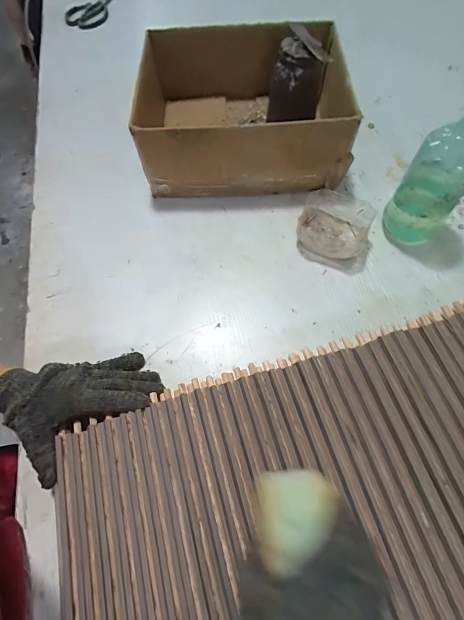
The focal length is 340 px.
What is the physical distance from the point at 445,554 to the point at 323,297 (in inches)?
11.94

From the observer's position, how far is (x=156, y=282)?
1.669ft

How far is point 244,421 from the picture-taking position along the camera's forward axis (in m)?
0.365

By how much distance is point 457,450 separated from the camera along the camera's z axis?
0.349 m

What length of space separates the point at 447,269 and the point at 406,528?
0.344 m

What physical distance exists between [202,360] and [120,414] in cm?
12.2

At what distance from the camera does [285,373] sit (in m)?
0.384

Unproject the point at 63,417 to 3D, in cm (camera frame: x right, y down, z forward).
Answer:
(-18.4, 11.7, 36.9)

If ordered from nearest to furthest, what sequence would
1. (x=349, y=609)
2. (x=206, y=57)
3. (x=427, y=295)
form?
1. (x=349, y=609)
2. (x=427, y=295)
3. (x=206, y=57)

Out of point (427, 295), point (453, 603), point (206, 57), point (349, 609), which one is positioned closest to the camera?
point (349, 609)

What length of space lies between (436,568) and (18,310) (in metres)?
1.576

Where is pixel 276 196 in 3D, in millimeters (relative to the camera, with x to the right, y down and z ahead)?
(73, -186, 554)

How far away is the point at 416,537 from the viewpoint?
0.317 metres

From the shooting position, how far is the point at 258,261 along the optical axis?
0.514 m

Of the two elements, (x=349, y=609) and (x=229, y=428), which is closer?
(x=349, y=609)

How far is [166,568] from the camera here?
1.028 ft

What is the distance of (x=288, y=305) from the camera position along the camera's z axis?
0.479m

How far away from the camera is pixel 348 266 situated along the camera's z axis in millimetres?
500

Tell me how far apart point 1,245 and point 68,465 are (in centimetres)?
152.1

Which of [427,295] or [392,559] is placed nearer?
[392,559]

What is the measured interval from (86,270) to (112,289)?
0.052 metres

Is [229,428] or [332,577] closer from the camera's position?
[332,577]

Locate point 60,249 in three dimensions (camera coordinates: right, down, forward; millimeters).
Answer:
(-269, -95, 532)
